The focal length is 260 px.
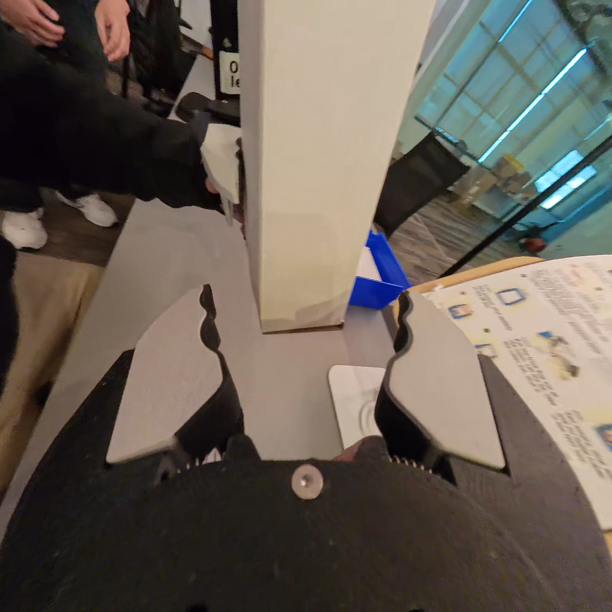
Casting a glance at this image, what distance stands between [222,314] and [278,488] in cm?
41.8

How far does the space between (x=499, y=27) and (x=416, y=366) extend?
635.7 centimetres

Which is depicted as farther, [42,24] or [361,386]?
[42,24]

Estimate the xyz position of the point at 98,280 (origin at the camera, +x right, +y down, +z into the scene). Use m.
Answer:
(-0.326, -0.040, 0.402)

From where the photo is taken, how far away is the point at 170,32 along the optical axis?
136.6 cm

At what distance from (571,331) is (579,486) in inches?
14.66

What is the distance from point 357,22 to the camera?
73 mm

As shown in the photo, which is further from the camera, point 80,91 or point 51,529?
point 80,91

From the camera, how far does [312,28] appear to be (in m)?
0.072

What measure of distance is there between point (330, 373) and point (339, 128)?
42.4 centimetres

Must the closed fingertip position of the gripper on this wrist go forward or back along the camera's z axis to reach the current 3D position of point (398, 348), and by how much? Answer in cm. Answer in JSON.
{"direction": "back", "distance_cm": 4.0}

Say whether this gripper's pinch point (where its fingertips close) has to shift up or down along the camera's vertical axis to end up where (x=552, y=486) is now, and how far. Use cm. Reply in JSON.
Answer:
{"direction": "down", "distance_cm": 4.7}

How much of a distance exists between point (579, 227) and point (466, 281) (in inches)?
239.62

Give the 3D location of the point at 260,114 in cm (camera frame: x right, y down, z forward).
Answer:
(-1.5, -6.3, 8.4)

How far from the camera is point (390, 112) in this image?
0.296 ft

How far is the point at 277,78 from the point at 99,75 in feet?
3.870

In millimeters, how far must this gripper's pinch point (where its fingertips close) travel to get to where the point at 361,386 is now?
393

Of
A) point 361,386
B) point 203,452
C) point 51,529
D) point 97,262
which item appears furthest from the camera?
point 97,262

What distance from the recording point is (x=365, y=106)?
0.087 m

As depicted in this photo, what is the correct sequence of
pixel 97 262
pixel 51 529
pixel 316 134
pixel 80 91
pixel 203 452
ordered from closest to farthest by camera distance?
pixel 51 529, pixel 203 452, pixel 316 134, pixel 80 91, pixel 97 262

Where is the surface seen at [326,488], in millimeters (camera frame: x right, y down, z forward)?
(4, 35, 49)

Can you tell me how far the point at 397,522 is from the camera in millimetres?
44

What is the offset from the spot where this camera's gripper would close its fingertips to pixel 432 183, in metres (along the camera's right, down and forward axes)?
(0.598, -0.569, 1.073)

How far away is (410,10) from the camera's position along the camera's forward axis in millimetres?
75

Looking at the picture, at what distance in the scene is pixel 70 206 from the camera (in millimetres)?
1240

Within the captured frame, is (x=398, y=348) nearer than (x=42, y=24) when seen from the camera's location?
Yes

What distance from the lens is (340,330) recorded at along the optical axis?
550mm
